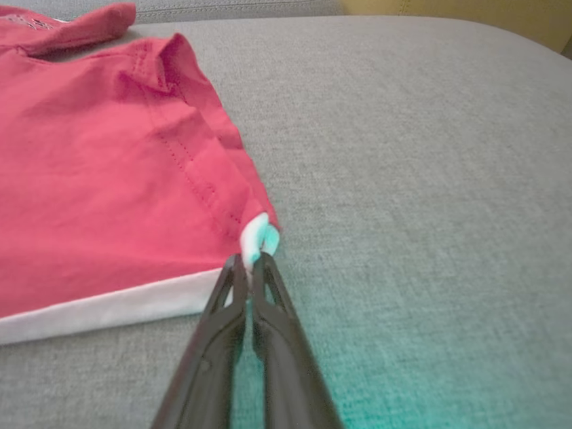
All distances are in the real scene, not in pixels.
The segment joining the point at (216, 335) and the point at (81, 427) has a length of 4.5cm.
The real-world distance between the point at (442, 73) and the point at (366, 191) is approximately 13.5cm.
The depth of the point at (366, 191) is 14.0cm.
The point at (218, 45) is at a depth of 23.1cm.
